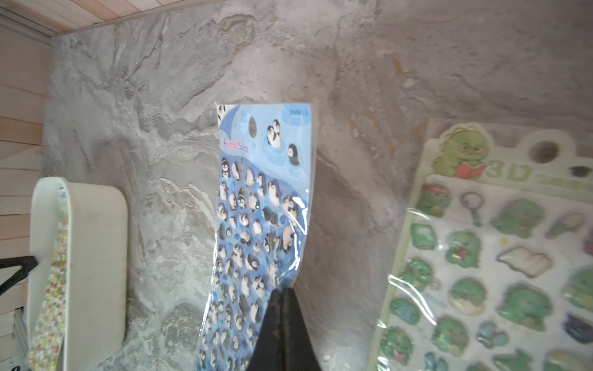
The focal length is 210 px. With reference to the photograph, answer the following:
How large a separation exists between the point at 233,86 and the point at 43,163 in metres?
0.655

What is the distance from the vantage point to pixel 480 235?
0.112 m

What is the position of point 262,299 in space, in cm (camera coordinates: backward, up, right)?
(-11.4, -5.9, -1.4)

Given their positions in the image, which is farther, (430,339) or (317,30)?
(317,30)

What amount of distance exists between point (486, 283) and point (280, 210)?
0.382ft

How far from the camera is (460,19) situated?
4.68 inches

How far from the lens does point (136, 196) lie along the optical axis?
0.296 metres

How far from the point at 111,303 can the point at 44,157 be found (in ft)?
1.651

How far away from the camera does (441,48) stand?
0.123 meters

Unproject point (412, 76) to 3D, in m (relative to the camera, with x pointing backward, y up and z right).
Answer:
(-0.130, 0.063, 0.079)

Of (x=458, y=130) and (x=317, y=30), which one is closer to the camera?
(x=458, y=130)

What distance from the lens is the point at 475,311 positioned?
11.3 centimetres

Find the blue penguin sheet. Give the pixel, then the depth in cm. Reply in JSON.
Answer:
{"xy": [256, 209], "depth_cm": 11.6}

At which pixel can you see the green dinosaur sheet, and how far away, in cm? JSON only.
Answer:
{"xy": [500, 257], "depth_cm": 10.8}

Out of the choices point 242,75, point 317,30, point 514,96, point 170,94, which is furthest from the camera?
point 170,94

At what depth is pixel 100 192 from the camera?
27.9cm

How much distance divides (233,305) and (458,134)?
0.167 metres

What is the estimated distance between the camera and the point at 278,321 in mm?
73

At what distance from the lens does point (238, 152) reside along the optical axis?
125 mm
